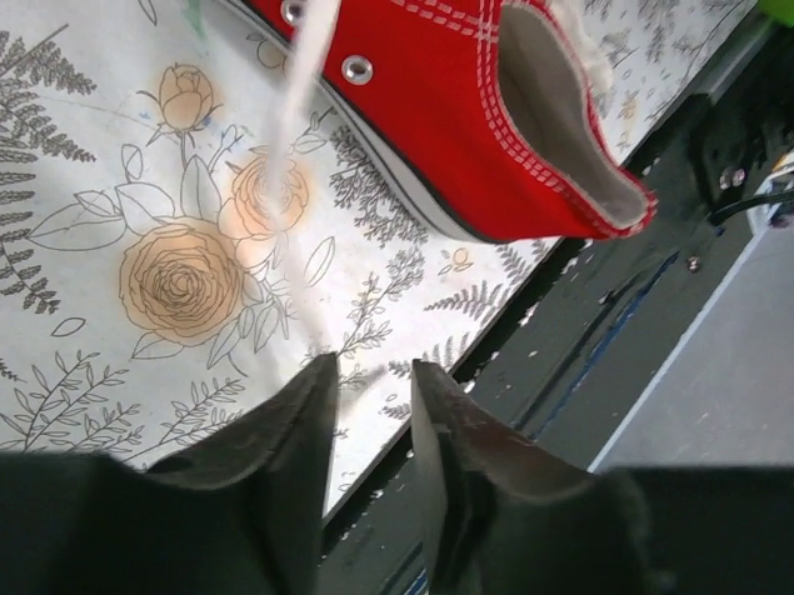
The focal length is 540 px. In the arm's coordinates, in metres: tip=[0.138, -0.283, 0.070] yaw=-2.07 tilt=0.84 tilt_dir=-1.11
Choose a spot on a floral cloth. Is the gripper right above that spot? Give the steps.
Floral cloth: pixel (74, 324)
Going straight down, the gripper lands at: (287, 327)
Offset right in the picture ≈ -0.068 m
Offset up in the picture ≈ 0.011 m
Picture right, in the arm's axes = (cos(yaw), sin(yaw)) = (cos(-2.07), sin(-2.07)) = (-0.479, -0.878)
Picture up, in the arm's axes = (-sin(yaw), cos(yaw)) = (0.878, -0.479)
Move = offset right * picture right + offset up * picture up = -0.068 * (-0.479, -0.878) + 0.011 * (0.878, -0.479) = (0.042, 0.054) m
New position = tip + move = (0.138, -0.283) + (0.042, 0.054) = (0.180, -0.229) m
Length of the move = sqrt(0.042^2 + 0.054^2) = 0.068 m
Lined up (within 0.02 m)? 0.068 >= 0.02, so no
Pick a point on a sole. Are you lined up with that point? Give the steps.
Sole: pixel (409, 188)
Going straight down, the gripper lands at: (287, 327)
Offset right in the picture ≈ 0.038 m
Offset up in the picture ≈ 0.051 m
Picture right, in the arm's axes = (cos(yaw), sin(yaw)) = (cos(-2.07), sin(-2.07)) = (-0.479, -0.878)
Picture up, in the arm's axes = (-sin(yaw), cos(yaw)) = (0.878, -0.479)
Move = offset right * picture right + offset up * picture up = 0.038 * (-0.479, -0.878) + 0.051 * (0.878, -0.479) = (0.027, -0.058) m
New position = tip + move = (0.138, -0.283) + (0.027, -0.058) = (0.165, -0.341) m
Length of the move = sqrt(0.027^2 + (-0.058)^2) = 0.064 m
Lined up (within 0.02 m)? 0.064 >= 0.02, so no
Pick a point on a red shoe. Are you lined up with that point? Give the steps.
Red shoe: pixel (457, 80)
Going straight down, the gripper lands at: (287, 327)
Offset right in the picture ≈ 0.024 m
Offset up in the picture ≈ 0.078 m
Picture right, in the arm's axes = (cos(yaw), sin(yaw)) = (cos(-2.07), sin(-2.07)) = (-0.479, -0.878)
Picture up, in the arm's axes = (-sin(yaw), cos(yaw)) = (0.878, -0.479)
Move = offset right * picture right + offset up * picture up = 0.024 * (-0.479, -0.878) + 0.078 * (0.878, -0.479) = (0.057, -0.058) m
New position = tip + move = (0.138, -0.283) + (0.057, -0.058) = (0.195, -0.341) m
Length of the move = sqrt(0.057^2 + (-0.058)^2) = 0.081 m
Lined up (within 0.02 m)? 0.081 >= 0.02, so no
